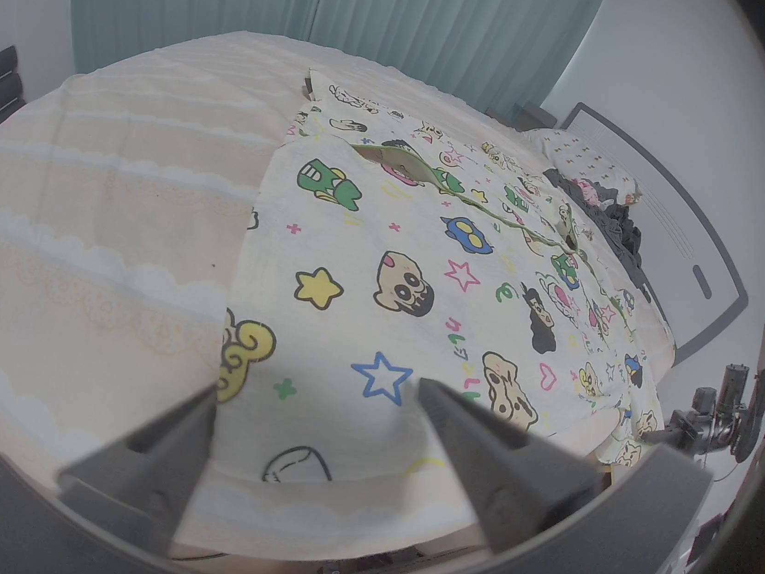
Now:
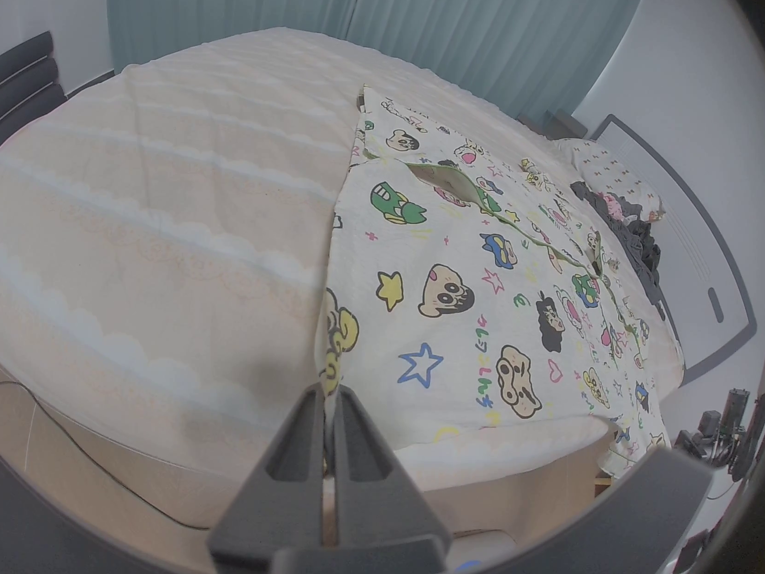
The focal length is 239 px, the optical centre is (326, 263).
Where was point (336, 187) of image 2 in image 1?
[248, 180]
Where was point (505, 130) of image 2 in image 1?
[472, 121]
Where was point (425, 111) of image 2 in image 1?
[381, 101]
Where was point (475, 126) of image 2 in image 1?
[439, 117]
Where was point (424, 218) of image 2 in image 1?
[353, 208]
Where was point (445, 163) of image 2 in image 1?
[394, 143]
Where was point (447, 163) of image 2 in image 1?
[397, 143]
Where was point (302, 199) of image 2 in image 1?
[198, 197]
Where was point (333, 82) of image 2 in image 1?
[279, 76]
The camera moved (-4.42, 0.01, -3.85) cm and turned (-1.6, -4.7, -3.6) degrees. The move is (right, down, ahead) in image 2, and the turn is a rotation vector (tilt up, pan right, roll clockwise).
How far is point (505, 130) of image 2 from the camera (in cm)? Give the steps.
Match in image 1: (472, 121)
Lens distortion: too large to triangulate
Depth by eye ≈ 57.1 cm
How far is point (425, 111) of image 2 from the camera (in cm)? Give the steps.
Match in image 1: (381, 101)
Lens distortion: too large to triangulate
Depth by eye ≈ 41.3 cm
